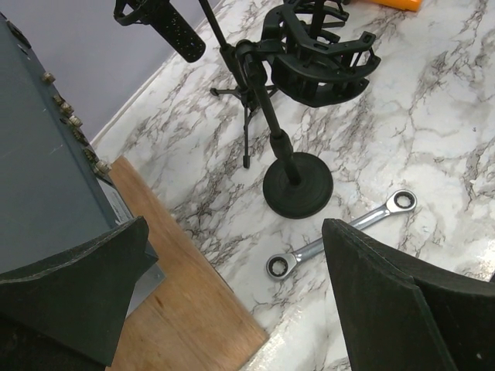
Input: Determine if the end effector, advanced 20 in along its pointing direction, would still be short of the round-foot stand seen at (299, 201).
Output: no
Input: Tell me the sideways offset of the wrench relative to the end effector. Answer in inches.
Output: right: 2.1 in
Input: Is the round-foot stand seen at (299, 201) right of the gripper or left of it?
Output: right
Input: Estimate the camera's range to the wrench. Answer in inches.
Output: 17.4 in
